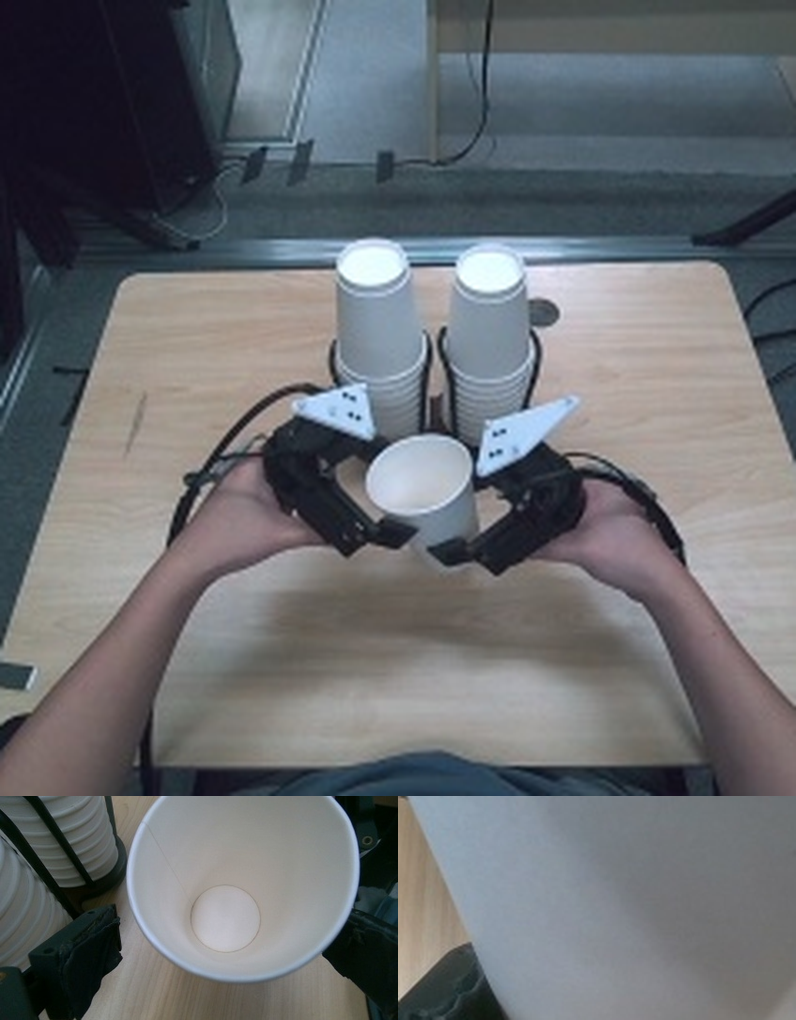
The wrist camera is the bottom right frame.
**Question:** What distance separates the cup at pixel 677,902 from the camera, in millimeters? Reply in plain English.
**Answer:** Measured from the camera, the cup at pixel 677,902 is 45 millimeters away.

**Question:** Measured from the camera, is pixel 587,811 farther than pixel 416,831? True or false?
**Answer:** false

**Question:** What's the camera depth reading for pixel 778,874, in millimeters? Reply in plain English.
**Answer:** By my estimate, pixel 778,874 is 42 millimeters from the camera.

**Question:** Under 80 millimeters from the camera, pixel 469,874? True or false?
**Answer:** true

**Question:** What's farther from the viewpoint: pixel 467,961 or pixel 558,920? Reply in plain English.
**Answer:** As for pixel 467,961 and pixel 558,920, the farther away is pixel 467,961.

